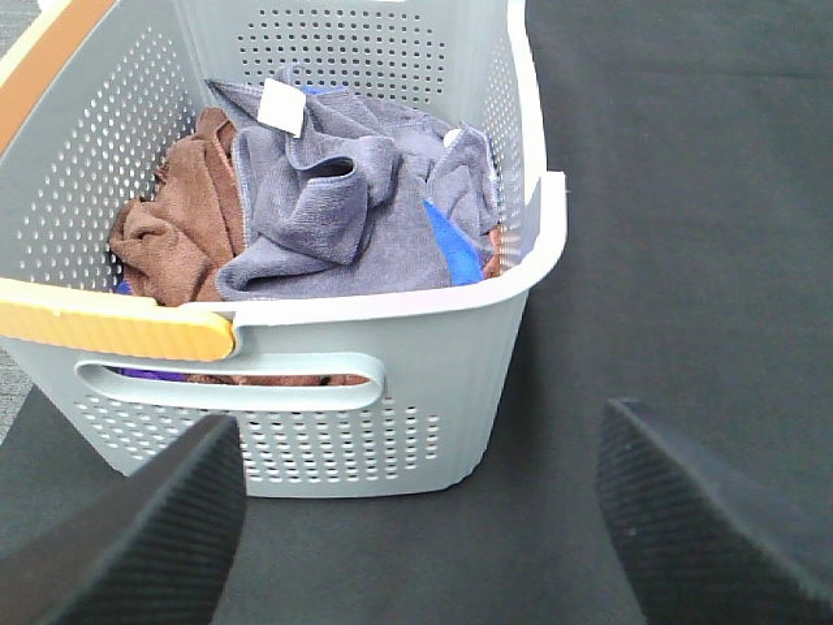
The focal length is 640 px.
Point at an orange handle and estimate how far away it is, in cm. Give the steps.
Pixel: (119, 332)
Edge pixels: (111, 352), (119, 294)
Apparent size = √((119 − 111)² + (352 − 294)²) = 59 px
Physical size ≈ 2.2 cm
Distance from the camera = focal length × physical size ÷ apparent size = 640 × 2.2 ÷ 59 = 23.9 cm
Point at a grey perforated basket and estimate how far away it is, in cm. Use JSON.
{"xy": [379, 339], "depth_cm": 23.8}
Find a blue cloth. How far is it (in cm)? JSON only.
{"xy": [449, 240], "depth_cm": 43.1}
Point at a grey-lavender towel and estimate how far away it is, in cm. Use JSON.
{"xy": [341, 210], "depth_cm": 36.6}
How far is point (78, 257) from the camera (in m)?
0.374
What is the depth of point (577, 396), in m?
0.416
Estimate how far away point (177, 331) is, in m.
0.218
